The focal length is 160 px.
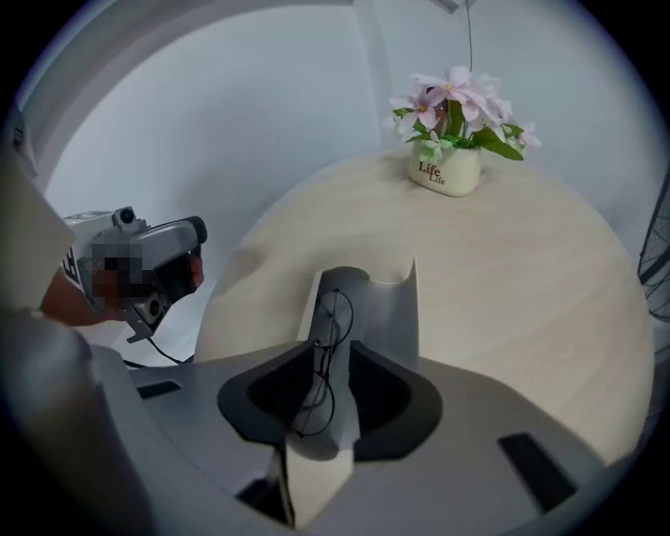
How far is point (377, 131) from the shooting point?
0.629 metres

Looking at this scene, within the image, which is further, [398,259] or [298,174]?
[298,174]

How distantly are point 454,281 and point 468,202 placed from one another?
14.9 cm

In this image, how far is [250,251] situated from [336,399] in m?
0.245

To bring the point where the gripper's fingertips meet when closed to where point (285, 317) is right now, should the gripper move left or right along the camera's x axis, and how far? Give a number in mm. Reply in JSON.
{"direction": "left", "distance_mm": 50}

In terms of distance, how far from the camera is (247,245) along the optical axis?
26.6 cm

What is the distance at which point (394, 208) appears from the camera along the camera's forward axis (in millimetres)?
221

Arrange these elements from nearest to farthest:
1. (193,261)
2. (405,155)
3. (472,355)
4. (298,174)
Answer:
(472,355) → (193,261) → (405,155) → (298,174)

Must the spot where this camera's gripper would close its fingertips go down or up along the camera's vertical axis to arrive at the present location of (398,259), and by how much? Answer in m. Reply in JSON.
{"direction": "up", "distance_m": 0.058}

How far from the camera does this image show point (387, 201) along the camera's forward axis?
23.5 cm

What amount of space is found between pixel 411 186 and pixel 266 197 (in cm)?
54.6

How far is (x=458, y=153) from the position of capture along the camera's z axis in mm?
162

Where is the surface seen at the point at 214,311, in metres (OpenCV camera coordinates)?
(-0.183, 0.071, 0.196)

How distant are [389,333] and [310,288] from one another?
0.096m

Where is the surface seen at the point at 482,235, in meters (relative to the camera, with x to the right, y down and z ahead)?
(0.182, -0.036, 0.157)

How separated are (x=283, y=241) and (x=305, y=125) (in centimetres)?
53.7

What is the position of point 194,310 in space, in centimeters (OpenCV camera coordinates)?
(-59.6, 19.6, 51.5)

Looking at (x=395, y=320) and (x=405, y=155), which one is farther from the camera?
(x=405, y=155)

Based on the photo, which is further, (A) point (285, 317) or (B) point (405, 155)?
(B) point (405, 155)

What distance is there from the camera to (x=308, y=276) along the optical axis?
189 mm

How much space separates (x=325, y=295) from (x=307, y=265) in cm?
5.8

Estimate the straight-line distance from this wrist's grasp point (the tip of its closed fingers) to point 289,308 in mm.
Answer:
78

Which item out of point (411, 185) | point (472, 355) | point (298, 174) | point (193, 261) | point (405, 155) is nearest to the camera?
point (472, 355)

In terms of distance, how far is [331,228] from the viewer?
230mm

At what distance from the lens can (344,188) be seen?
0.947 feet

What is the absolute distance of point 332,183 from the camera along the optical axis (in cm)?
31.5

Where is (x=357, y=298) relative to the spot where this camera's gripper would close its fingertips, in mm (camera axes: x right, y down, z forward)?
(27, -19, 44)
